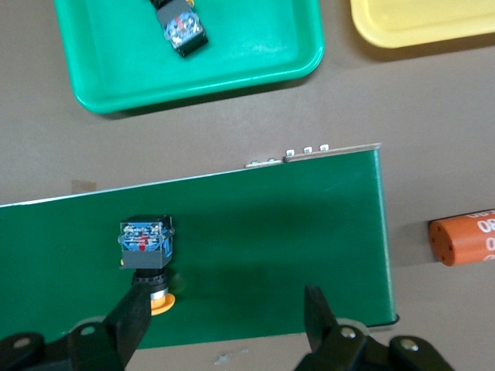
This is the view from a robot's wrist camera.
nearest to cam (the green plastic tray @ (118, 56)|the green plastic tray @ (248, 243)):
the green plastic tray @ (248, 243)
